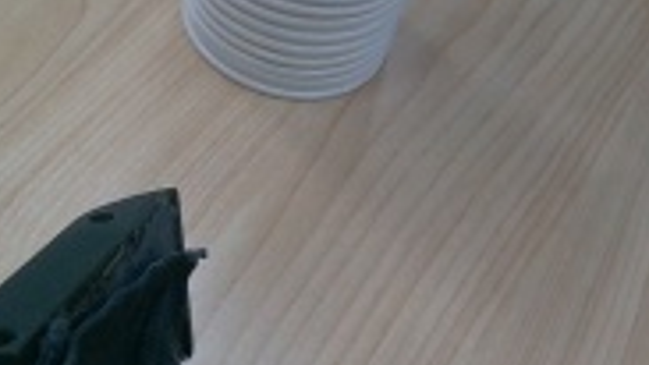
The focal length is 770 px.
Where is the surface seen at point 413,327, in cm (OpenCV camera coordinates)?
(2.6, 4.2, 21.8)

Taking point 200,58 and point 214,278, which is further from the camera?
point 200,58

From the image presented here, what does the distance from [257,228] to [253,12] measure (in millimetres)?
64

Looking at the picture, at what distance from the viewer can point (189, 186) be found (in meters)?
0.23

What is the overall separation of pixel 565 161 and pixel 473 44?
2.30 inches

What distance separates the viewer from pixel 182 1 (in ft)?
0.87

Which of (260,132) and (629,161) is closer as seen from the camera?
(260,132)

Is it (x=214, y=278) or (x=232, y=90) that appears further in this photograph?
(x=232, y=90)

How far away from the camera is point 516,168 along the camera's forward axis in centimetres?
25.9

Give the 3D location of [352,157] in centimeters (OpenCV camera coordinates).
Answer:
(1.0, -0.8, 25.0)

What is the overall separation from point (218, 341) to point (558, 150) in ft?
0.45

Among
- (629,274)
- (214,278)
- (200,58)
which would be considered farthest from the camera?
(200,58)

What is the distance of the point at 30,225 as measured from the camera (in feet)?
0.71

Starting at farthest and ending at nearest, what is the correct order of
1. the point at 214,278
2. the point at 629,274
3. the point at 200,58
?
the point at 200,58 > the point at 629,274 > the point at 214,278

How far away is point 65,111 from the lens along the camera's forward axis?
0.24m

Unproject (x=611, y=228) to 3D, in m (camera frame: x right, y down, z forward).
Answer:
(0.097, 0.016, 0.251)

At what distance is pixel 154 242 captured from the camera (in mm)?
83

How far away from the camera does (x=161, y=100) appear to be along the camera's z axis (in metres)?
0.25

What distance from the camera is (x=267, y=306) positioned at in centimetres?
21.5

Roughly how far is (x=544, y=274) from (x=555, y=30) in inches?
4.49

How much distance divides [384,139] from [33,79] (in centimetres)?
10.9

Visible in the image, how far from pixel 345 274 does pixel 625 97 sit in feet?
0.46

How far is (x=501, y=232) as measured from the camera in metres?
0.24
